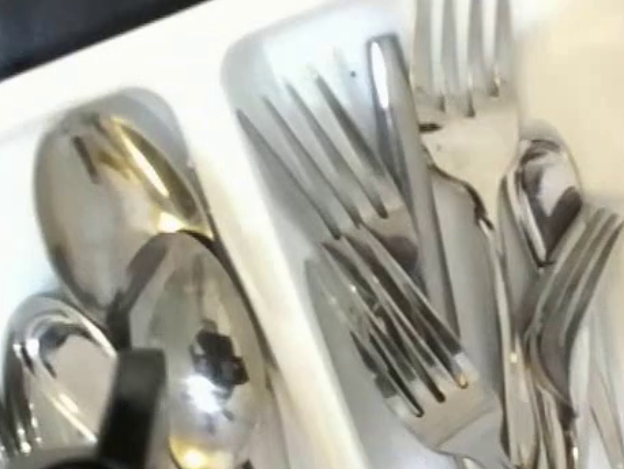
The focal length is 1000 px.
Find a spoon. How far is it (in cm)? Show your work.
Position in the image: (116, 195)
Endpoints: (46, 247), (165, 156)
Size in pixels = √((165 - 46)² + (247 - 156)²) = 150 px
Real size ≈ 3.7 cm
Depth = focal length · real size / size in pixels = 1000 · 3.7 / 150 = 24.7 cm
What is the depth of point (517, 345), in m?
0.275
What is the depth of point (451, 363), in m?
0.273
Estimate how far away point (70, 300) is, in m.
0.249
